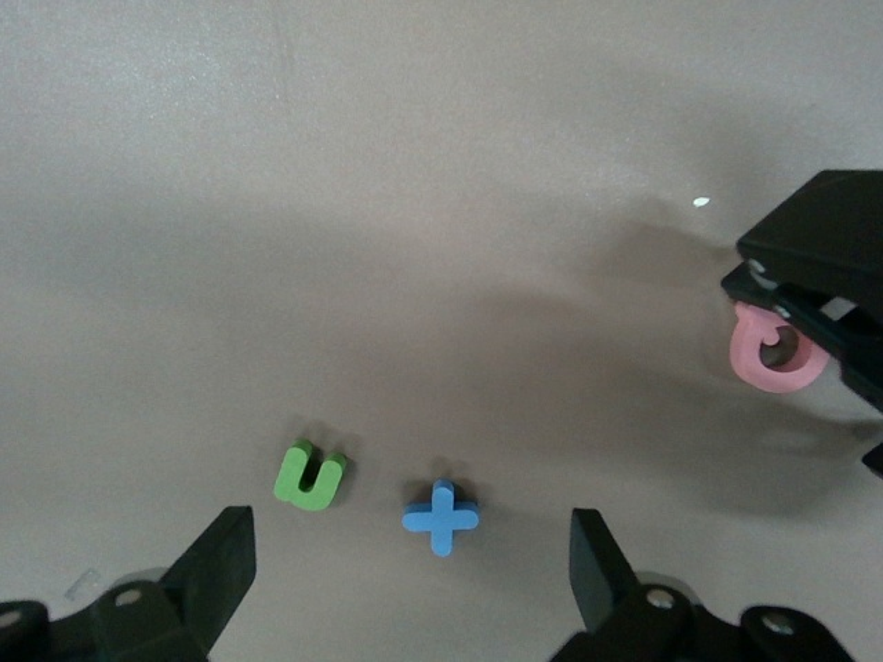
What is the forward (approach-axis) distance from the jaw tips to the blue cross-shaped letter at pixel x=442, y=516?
around 44 millimetres

